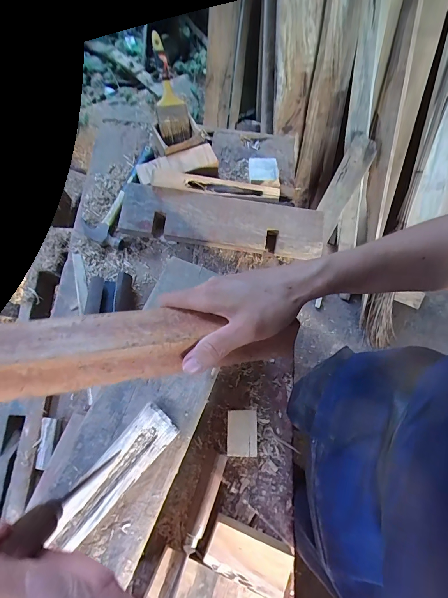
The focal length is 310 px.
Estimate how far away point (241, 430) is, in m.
0.548
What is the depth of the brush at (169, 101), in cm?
69.7
